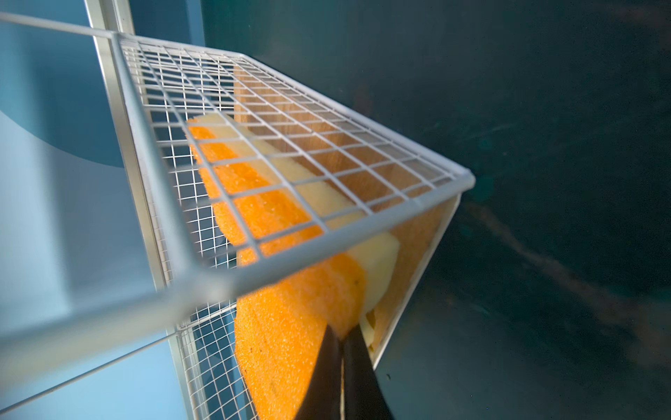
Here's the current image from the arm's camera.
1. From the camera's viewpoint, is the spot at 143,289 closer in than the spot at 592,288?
No.
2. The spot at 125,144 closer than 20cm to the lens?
No.
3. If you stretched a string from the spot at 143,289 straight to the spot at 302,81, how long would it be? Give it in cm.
35.4
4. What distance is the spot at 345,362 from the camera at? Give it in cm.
7.2
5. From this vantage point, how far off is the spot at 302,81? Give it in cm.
14.1
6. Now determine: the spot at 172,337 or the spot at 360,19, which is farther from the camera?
spot at 172,337
